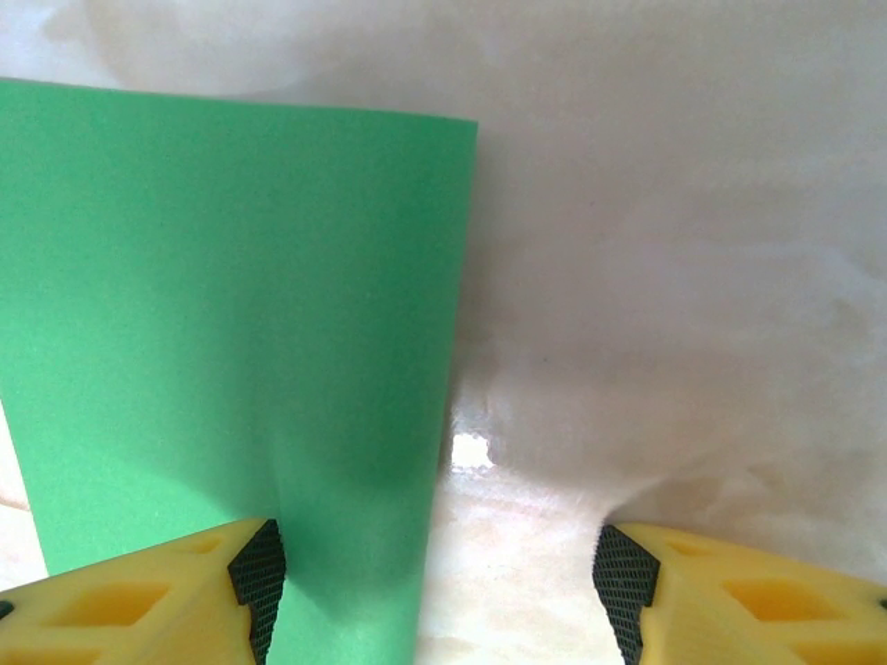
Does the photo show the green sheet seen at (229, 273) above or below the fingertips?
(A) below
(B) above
B
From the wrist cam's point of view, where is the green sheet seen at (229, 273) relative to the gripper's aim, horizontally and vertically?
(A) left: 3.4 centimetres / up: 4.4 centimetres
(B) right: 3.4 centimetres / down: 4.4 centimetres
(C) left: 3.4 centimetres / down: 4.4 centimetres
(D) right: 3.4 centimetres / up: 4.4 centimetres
A
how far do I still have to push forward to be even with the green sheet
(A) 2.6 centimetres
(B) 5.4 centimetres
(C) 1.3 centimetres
C
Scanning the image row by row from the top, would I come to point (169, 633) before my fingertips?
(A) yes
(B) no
B
